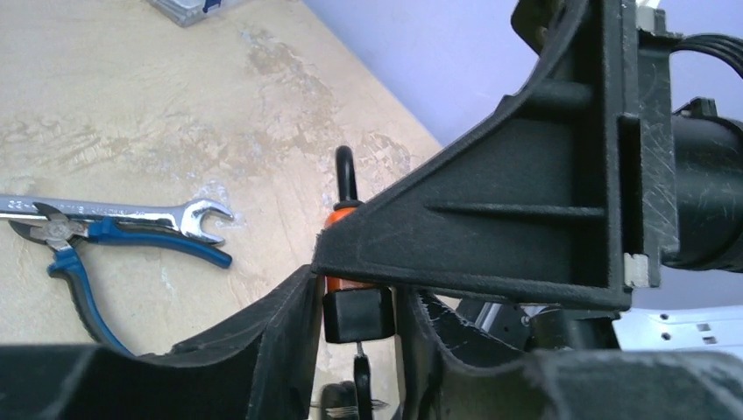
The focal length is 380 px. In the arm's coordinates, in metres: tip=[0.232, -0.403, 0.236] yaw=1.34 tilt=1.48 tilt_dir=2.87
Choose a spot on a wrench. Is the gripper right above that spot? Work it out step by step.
Wrench: at (179, 218)
Spot straight below the gripper: (357, 274)
Offset right in the picture ≈ -0.083 m
Offset up in the picture ≈ 0.126 m
Picture right, in the arm's axes = (cos(yaw), sin(yaw)) = (cos(1.34), sin(1.34)) = (0.229, 0.973)
Picture up, in the arm's axes = (-sin(yaw), cos(yaw)) = (-0.973, 0.229)
Move = offset right × picture right + offset up × picture up = -0.083 × (0.229, 0.973) + 0.126 × (-0.973, 0.229) = (-0.142, -0.052) m
Target = tip + move = (0.232, -0.403) + (-0.142, -0.052) = (0.090, -0.455) m
Length of the move = √((-0.142)² + (-0.052)²) = 0.151 m
Lined up (within 0.02 m)? 0.151 ≥ 0.02, so no
